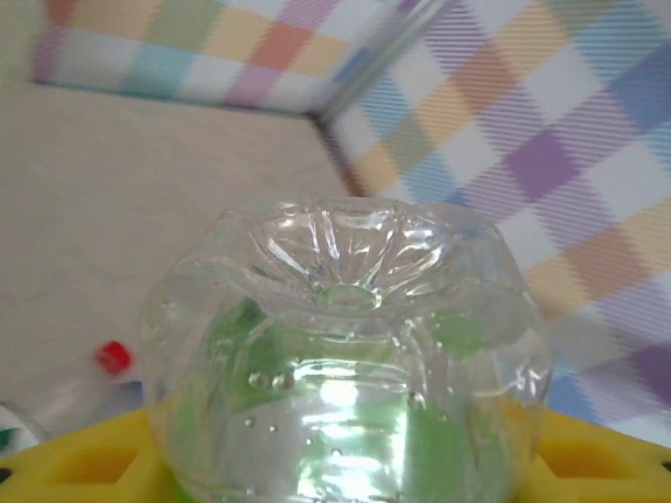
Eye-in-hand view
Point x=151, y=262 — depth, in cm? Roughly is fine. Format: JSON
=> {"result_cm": 53}
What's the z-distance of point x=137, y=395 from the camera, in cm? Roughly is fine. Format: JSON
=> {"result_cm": 42}
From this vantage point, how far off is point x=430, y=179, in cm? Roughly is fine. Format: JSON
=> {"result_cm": 85}
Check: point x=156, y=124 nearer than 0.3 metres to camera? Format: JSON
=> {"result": false}
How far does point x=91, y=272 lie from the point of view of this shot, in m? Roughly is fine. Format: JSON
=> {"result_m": 0.48}
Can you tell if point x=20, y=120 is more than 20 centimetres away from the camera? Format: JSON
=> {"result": true}
